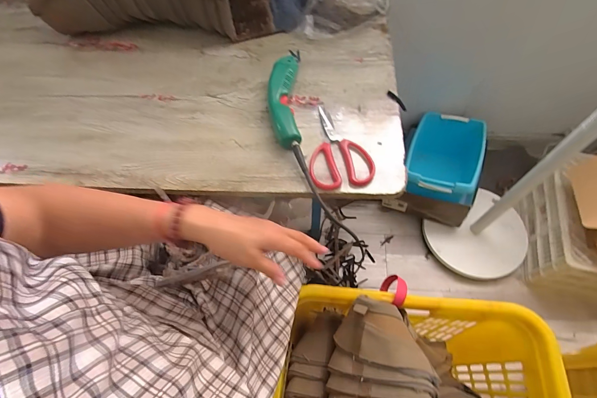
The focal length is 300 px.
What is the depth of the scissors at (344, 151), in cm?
52.2
